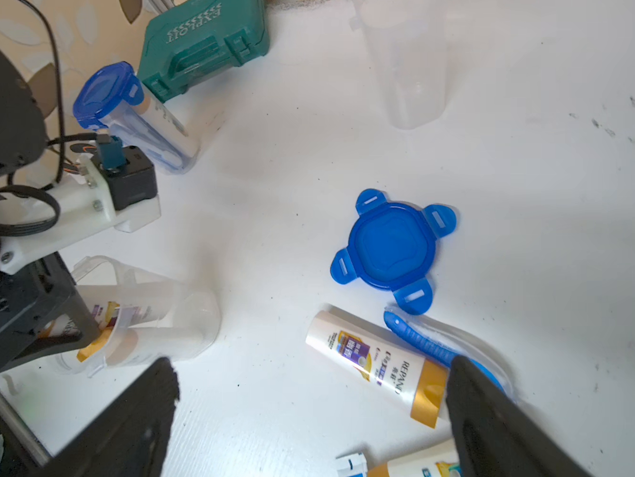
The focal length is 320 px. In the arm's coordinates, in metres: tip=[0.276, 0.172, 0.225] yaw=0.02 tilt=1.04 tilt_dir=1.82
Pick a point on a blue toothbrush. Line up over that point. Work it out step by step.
Blue toothbrush: at (418, 340)
Where the gripper would land: (395, 391)
Gap right in the picture ≈ 0.023 m
Gap up in the picture ≈ 0.035 m
Picture right, in the arm's axes = (cos(yaw), sin(yaw)) = (cos(0.02), sin(0.02)) = (1.000, 0.020)
Picture up, in the arm's axes = (-sin(yaw), cos(yaw)) = (-0.020, 1.000)
Move = gap right · picture right + gap up · picture up = 0.023 · (1.000, 0.020) + 0.035 · (-0.020, 1.000) = (0.022, 0.035) m
New position = tip + move = (0.276, 0.172) + (0.022, 0.035) = (0.298, 0.207) m
Distance to move = √(0.022² + 0.035²) = 0.041 m
Lined up already (within 0.02 m)? 0.041 ≥ 0.02, so no
